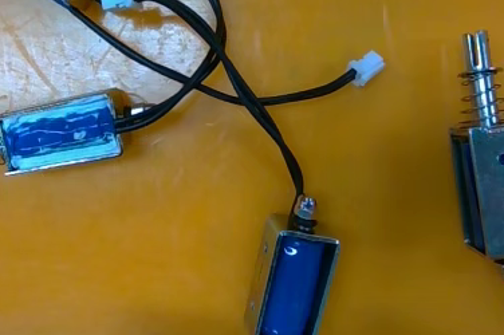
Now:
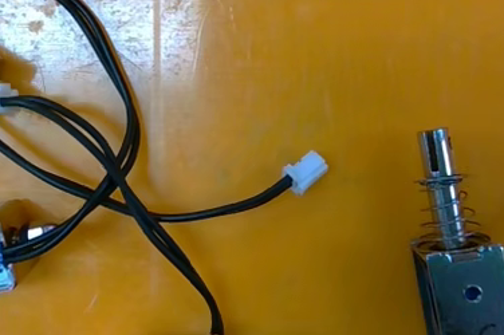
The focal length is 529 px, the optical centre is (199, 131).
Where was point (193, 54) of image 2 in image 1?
out of view
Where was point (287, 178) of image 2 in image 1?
[352, 71]
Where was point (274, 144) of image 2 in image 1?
[338, 46]
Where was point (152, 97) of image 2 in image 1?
[236, 4]
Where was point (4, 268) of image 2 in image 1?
[114, 138]
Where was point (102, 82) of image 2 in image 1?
out of view
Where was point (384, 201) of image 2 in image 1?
[428, 97]
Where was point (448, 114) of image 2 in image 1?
[484, 25]
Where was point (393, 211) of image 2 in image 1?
[435, 105]
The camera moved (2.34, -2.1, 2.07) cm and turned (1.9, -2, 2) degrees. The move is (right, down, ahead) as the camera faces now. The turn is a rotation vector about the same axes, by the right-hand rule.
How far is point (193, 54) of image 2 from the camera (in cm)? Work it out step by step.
Match in image 1: out of view, so can't triangulate
Estimated depth ~ 11.4 cm
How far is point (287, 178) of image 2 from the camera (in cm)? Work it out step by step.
Match in image 1: (352, 71)
Lens distortion: small
With the camera's turn undone = (352, 71) rotated by (-1.9, 2, -2) degrees = (370, 83)
Parallax in y = 83 - 178 = -95 px
Pixels from centre = 83 - 131 = -48 px
Depth = (focal length * move down - pixels from centre * move ahead) / parallax = (529 * (-2.1) - (-48) * 2.07) / (-95) = (-1110.9 - (-99.36)) / (-95) = -1011.54 / (-95) = 10.6 cm
